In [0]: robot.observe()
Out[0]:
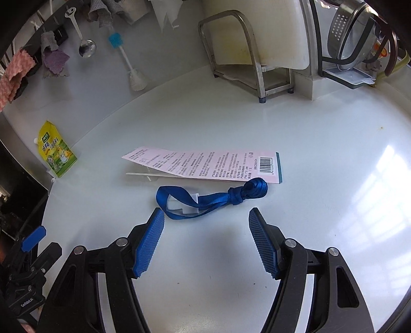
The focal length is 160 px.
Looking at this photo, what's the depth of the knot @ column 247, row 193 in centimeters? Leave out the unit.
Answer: 13
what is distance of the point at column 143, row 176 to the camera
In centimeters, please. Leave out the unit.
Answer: 22
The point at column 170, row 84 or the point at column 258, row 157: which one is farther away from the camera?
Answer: point at column 170, row 84
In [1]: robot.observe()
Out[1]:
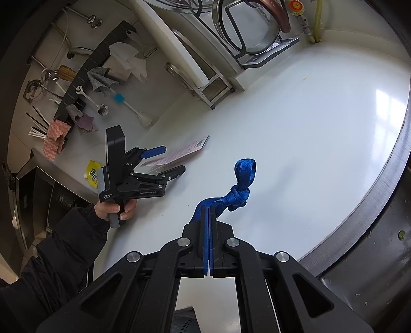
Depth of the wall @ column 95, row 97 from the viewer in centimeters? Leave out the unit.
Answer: 43
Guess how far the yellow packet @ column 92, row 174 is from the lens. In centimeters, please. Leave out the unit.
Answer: 60
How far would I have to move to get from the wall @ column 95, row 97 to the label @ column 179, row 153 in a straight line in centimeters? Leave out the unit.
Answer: 44
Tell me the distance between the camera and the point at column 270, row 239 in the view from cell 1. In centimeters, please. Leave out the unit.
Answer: 14
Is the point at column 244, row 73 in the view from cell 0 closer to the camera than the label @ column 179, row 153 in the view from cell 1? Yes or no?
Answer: yes
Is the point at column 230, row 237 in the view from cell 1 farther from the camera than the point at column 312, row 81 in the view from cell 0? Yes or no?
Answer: no
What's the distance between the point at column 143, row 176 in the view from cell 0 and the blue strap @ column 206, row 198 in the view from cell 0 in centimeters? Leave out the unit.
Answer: 12
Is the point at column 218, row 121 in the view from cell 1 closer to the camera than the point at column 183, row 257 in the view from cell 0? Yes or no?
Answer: no
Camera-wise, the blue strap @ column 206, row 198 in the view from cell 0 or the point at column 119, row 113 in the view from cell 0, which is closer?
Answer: blue strap @ column 206, row 198 in the view from cell 0
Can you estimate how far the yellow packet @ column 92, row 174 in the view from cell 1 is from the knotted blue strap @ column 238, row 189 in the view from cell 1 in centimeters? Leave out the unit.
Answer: 74
